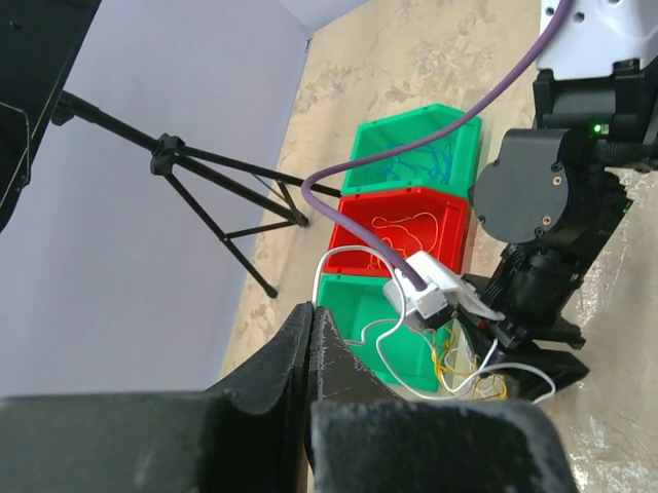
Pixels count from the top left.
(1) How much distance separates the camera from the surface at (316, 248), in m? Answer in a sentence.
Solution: In this image, the depth of the surface at (316, 248) is roughly 0.723 m.
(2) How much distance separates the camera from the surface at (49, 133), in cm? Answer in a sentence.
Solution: The depth of the surface at (49, 133) is 64.1 cm.
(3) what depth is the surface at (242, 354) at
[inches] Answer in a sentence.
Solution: The range from the camera to the surface at (242, 354) is 30.3 in.
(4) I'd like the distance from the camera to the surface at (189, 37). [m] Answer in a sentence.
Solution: In camera coordinates, the surface at (189, 37) has a depth of 0.806 m.
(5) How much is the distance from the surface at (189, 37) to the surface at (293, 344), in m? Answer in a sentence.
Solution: A straight line from the surface at (189, 37) to the surface at (293, 344) would be 0.884 m long.
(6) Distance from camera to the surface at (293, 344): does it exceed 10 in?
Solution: No
